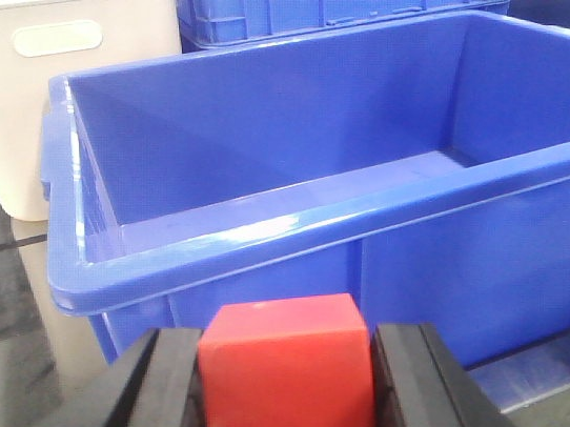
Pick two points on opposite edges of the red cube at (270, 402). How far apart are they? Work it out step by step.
Actual size: about 3.4 cm
Edge pixels: (204, 408), (373, 393)
Apparent size = sqrt((373 - 204)^2 + (408 - 393)^2) = 170 px
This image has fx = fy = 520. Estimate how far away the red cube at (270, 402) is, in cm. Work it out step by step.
Distance = focal length * actual size / apparent size = 520 * 3.4 / 170 = 10.4 cm
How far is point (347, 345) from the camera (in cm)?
10.2
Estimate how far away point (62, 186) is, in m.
0.29
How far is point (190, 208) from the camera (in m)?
0.58
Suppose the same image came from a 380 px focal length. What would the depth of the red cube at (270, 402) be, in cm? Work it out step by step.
Distance = focal length * actual size / apparent size = 380 * 3.4 / 170 = 7.6 cm
